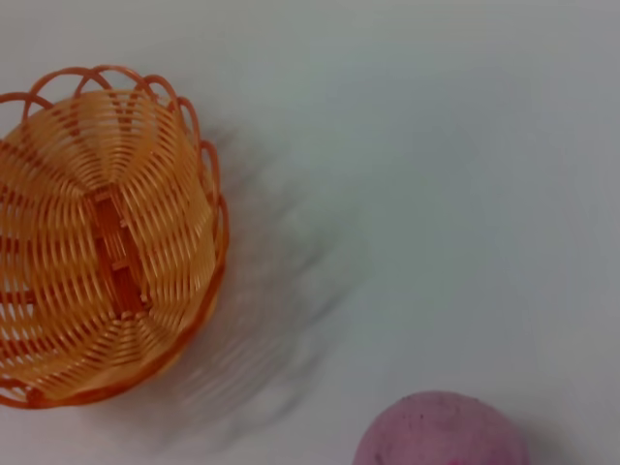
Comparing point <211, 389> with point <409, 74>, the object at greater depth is point <409, 74>.
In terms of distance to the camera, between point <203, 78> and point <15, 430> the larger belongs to point <203, 78>.
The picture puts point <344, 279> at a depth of 25.5 cm.
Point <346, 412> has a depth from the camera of 22.6 cm.
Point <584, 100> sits 28.0 cm from the camera.
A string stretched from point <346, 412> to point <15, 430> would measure 14.0 cm.
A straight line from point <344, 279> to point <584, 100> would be 14.4 cm long.
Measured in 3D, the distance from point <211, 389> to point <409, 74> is 18.8 cm.
